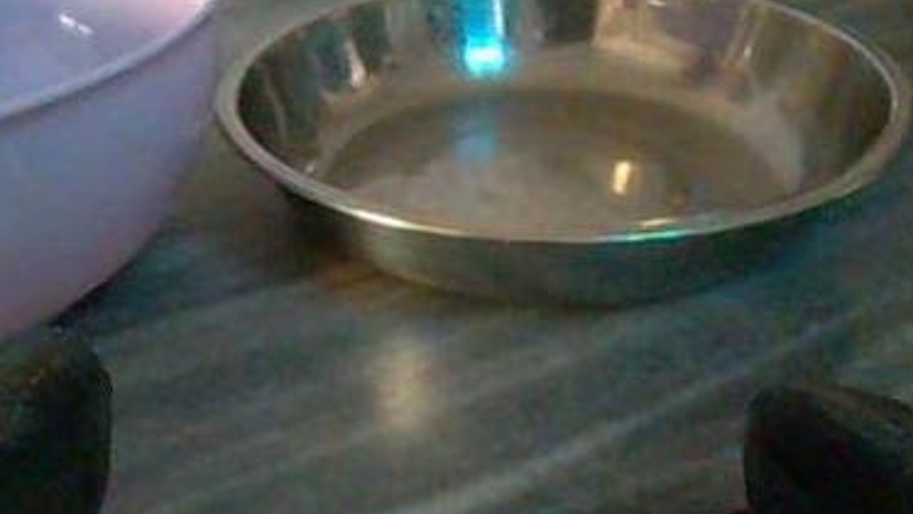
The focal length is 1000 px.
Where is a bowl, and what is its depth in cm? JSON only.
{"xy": [573, 138], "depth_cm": 25.7}
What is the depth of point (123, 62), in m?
0.161
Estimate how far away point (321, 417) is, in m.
0.184
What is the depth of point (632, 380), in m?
0.187
